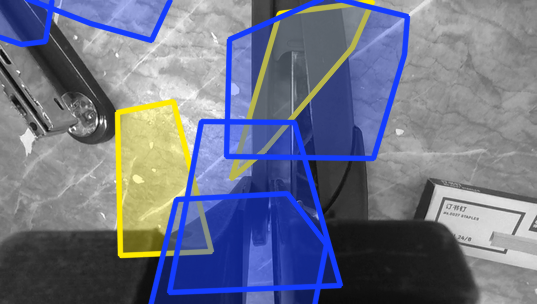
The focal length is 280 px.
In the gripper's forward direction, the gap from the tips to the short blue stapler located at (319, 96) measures 2.0 centimeters.
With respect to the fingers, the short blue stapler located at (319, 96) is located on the right.
